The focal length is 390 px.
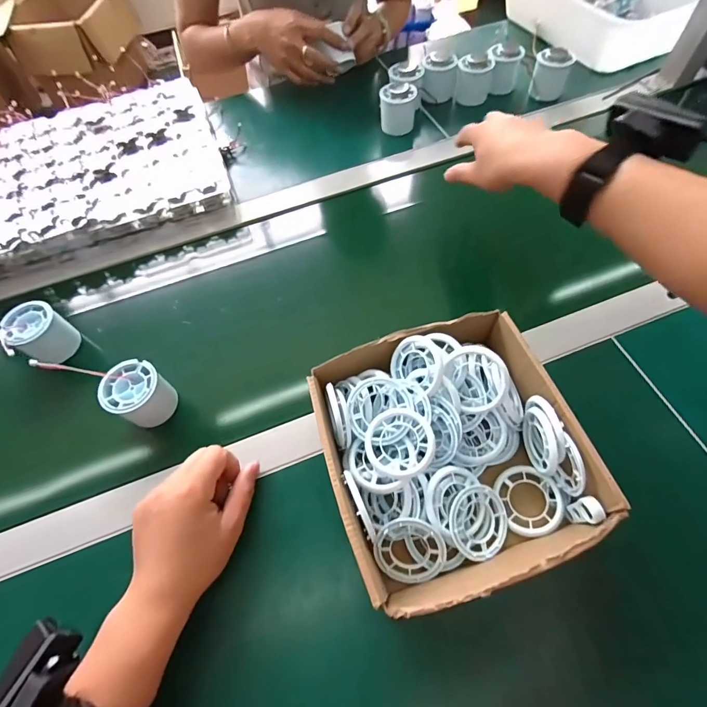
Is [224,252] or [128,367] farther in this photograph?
[224,252]

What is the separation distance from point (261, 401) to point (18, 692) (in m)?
0.492

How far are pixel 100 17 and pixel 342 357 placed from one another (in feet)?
7.751

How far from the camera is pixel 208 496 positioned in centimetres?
31.5

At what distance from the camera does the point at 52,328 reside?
0.429m

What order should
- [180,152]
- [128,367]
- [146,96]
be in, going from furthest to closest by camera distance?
[146,96] > [180,152] > [128,367]

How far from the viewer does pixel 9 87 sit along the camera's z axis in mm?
1917

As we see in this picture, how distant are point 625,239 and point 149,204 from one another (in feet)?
1.755

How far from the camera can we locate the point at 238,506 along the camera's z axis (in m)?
0.330

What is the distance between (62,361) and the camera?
44.2 centimetres

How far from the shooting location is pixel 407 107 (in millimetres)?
589

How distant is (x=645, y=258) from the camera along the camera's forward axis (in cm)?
30.6

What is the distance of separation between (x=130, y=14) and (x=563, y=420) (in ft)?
9.072

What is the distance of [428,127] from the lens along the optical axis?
0.641m

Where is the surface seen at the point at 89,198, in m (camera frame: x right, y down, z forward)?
(-0.348, -0.203, 0.507)

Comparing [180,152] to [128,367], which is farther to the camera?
[180,152]

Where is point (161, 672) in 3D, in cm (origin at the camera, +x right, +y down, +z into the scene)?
(-13.7, 22.9, 27.6)

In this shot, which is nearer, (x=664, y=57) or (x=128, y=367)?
(x=128, y=367)

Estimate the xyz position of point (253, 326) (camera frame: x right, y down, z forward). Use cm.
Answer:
(-18.4, -5.1, 71.4)

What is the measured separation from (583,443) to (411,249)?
0.870m

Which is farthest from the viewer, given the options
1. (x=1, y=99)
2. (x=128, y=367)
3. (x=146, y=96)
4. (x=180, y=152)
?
(x=1, y=99)

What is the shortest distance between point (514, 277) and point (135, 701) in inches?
40.48

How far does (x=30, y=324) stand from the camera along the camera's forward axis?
0.428 m
